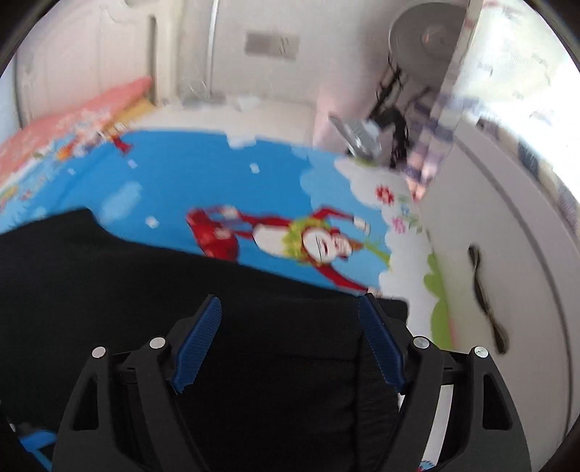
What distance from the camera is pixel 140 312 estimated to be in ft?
0.45

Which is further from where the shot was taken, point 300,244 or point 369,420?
point 300,244

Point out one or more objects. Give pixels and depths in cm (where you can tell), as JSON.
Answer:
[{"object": "sheet", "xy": [218, 174], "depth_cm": 29.1}, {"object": "pants", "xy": [109, 272], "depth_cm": 14.6}, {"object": "thin black cord", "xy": [393, 81]}, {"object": "pink pillow", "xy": [73, 116]}, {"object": "fan", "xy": [424, 36]}]

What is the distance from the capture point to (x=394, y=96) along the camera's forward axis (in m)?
0.50

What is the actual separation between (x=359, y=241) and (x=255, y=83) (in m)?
0.70

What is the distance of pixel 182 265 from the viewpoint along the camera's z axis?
6.63 inches

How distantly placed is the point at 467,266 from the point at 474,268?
2.0cm

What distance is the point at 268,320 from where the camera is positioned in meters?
0.15

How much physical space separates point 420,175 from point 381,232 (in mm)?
244

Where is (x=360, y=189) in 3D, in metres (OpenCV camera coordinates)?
(0.107, -0.079, 0.327)

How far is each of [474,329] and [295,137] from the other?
1.627 feet

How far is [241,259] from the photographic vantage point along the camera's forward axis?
215 mm

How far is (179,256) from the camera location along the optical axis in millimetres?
173

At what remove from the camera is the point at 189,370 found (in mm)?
67

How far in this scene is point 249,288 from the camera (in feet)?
0.55

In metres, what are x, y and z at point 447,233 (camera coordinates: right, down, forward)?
(0.214, -0.010, 0.253)

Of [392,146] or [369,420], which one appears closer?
[369,420]

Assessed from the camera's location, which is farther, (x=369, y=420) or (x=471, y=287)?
(x=471, y=287)
